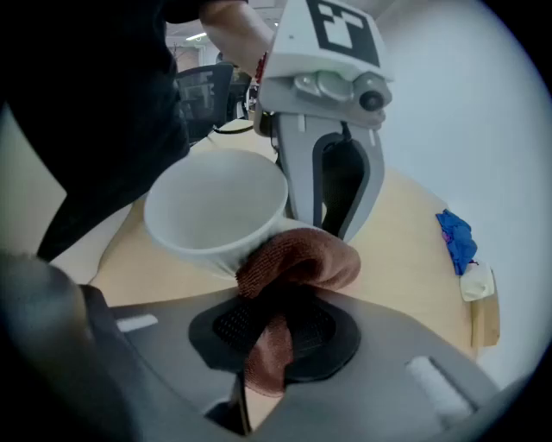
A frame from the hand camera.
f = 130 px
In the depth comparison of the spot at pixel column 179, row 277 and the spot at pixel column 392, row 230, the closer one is the spot at pixel column 179, row 277.
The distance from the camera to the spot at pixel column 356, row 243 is 7.5 inches.
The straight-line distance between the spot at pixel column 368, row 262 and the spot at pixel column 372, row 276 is 0.9 inches.
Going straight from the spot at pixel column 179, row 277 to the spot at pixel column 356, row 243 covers 10.2 inches.
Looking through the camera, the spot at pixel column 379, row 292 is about 5.8 inches away.
